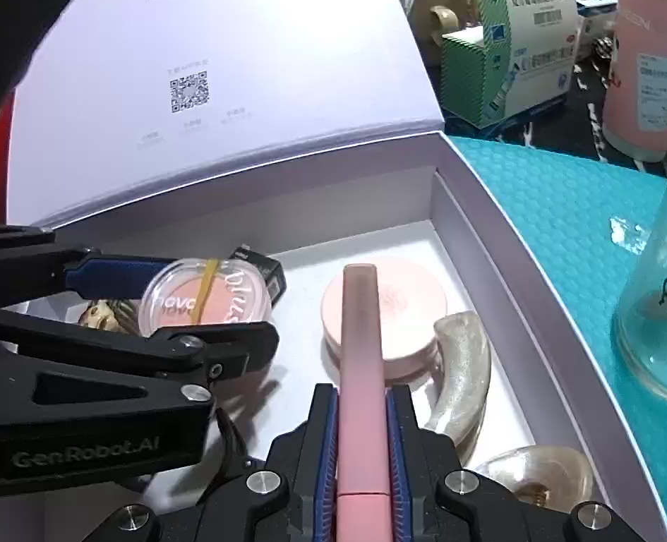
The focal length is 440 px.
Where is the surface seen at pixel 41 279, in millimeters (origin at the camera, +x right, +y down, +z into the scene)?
(-112, 2, 139)

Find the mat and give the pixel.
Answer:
(583, 238)

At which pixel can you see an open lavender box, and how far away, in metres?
(512, 253), 0.145 metres

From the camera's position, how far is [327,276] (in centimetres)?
20.9

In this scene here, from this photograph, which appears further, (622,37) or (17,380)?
(622,37)

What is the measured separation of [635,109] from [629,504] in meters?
0.266

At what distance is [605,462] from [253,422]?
12.9 cm

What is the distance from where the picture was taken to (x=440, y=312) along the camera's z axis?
0.163m

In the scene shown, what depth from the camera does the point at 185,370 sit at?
0.112 meters

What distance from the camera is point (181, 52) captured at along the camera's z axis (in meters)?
0.189

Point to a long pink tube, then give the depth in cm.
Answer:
(361, 365), 12.2 cm

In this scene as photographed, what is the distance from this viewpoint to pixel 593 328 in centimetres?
17.3

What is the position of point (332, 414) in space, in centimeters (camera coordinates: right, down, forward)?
(-0.1, 3.6, 10.5)

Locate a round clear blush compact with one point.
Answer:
(205, 298)

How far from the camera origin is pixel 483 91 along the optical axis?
0.837ft

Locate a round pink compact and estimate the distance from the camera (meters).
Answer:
(413, 309), 0.166 meters

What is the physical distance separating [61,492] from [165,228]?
0.443 ft

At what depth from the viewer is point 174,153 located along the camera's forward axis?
0.182 metres

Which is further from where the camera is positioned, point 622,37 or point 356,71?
point 622,37

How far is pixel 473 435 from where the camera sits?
0.426ft

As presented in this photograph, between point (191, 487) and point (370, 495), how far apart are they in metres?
0.091

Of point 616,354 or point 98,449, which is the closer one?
point 98,449
